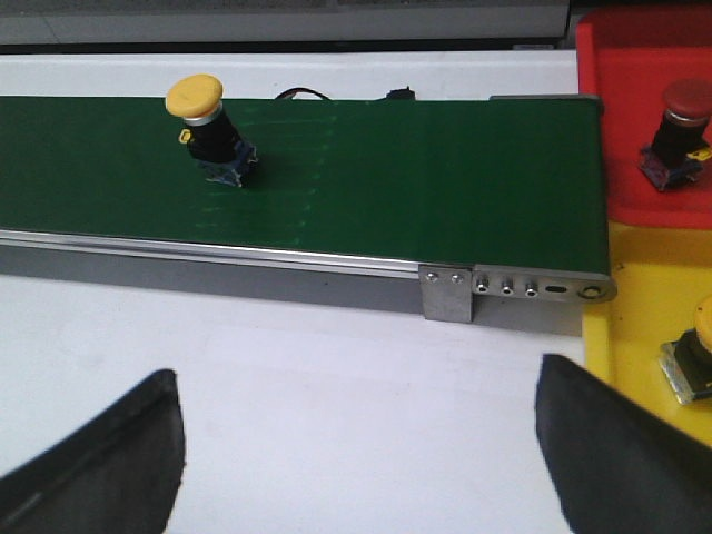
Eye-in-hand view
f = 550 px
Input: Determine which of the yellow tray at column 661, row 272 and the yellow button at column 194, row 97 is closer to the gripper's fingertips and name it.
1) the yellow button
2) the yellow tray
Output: 1
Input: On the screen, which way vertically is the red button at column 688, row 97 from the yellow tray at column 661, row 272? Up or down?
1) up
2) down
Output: 1
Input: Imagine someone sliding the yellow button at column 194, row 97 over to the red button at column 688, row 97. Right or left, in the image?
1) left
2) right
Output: 2
